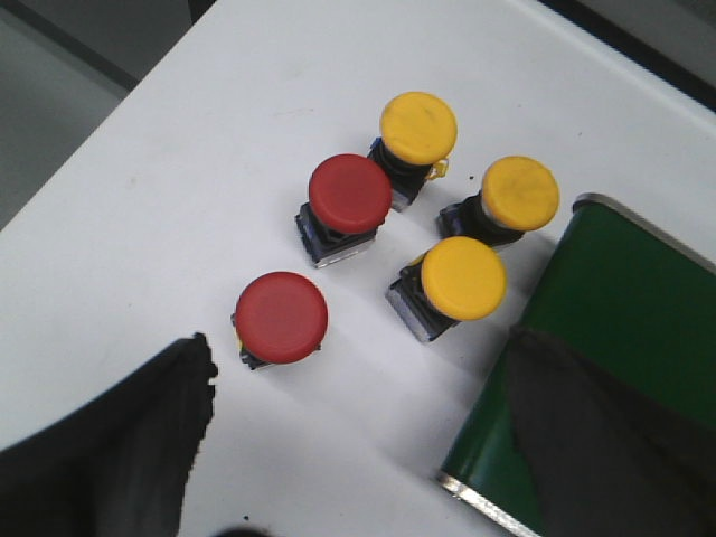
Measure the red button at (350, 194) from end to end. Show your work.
Actual size ~ 3.7 cm
Edges: (309, 194), (391, 194)
Apparent size = 391 - 309 = 82 px
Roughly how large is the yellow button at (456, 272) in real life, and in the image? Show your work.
Actual size ~ 3.7 cm
Edges: (432, 248), (493, 309)
Apparent size = sqrt((493 - 432)**2 + (309 - 248)**2) = 86 px
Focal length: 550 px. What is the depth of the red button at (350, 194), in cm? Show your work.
Distance = focal length * actual size / apparent size = 550 * 3.7 / 82 = 24.8 cm
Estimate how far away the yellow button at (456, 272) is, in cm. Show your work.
Distance = focal length * actual size / apparent size = 550 * 3.7 / 86 = 23.7 cm
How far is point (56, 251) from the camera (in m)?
0.290
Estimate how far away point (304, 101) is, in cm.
34.0
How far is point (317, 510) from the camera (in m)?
0.275
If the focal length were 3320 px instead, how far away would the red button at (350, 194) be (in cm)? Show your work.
Distance = focal length * actual size / apparent size = 3320 * 3.7 / 82 = 149.8 cm
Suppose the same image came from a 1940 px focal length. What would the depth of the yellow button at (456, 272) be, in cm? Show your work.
Distance = focal length * actual size / apparent size = 1940 * 3.7 / 86 = 83.5 cm
